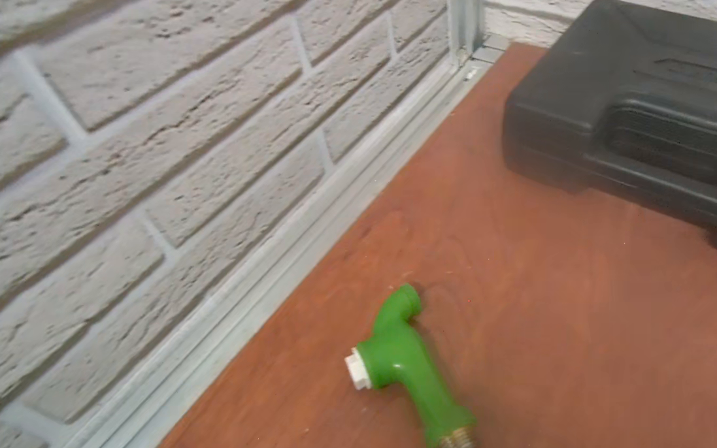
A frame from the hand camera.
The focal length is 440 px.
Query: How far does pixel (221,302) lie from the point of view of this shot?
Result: 14.7 inches
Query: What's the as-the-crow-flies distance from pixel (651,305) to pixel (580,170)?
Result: 4.2 inches
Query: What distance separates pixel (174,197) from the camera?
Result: 12.9 inches
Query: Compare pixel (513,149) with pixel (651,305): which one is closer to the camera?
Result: pixel (651,305)
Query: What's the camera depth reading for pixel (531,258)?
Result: 11.9 inches
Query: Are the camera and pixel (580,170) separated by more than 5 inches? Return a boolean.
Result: true
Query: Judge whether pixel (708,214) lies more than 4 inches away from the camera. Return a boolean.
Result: true
